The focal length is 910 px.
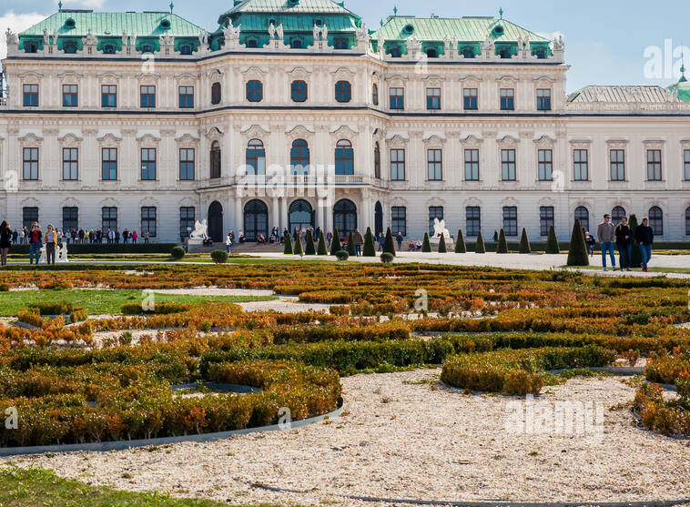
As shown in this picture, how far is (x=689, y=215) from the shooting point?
213 feet

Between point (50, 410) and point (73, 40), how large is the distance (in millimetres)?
56926

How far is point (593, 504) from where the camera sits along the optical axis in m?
5.04

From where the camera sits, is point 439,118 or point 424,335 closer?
point 424,335

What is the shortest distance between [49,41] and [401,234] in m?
26.8

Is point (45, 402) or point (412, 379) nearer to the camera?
point (45, 402)

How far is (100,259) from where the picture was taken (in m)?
36.9

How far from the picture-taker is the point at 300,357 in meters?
9.72

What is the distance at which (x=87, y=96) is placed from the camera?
2330 inches

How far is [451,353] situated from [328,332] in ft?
5.72

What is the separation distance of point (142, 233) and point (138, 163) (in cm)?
472

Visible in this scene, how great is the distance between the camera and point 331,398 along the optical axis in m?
7.55

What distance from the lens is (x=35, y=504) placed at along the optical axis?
15.8 feet

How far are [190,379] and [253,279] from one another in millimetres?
14204

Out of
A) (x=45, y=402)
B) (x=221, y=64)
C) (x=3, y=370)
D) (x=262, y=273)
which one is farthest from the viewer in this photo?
(x=221, y=64)

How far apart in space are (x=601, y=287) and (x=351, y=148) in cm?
4049

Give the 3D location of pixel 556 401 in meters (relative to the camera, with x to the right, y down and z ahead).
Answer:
(1.83, 1.29, 8.08)

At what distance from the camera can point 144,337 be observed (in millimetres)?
10832

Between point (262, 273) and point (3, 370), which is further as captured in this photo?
point (262, 273)

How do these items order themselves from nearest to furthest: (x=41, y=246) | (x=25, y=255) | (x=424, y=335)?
1. (x=424, y=335)
2. (x=41, y=246)
3. (x=25, y=255)

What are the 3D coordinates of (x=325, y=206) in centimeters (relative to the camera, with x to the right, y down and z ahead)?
(-126, -302, 5779)

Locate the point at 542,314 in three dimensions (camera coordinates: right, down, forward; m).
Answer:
(2.80, 0.87, 13.22)

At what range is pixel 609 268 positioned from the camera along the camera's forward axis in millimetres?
29180
